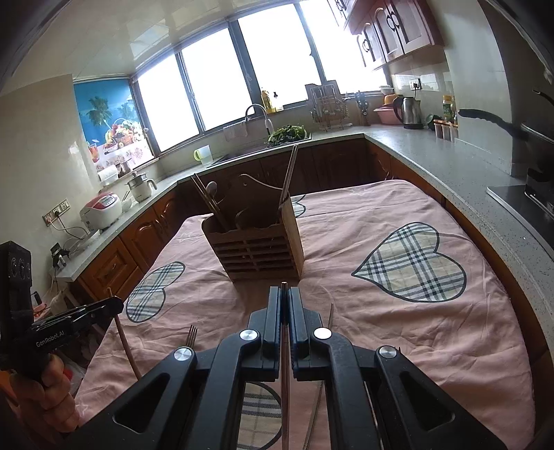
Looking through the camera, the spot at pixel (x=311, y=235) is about four hundred sixty-nine millimetres away.
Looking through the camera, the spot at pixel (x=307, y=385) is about two hundred nine millimetres away.
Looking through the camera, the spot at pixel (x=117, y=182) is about one thousand four hundred forty-eight millimetres away.
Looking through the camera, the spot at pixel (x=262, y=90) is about one thousand five hundred sixty-nine millimetres away.
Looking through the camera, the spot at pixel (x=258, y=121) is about one thousand six hundred seventy-seven millimetres away.
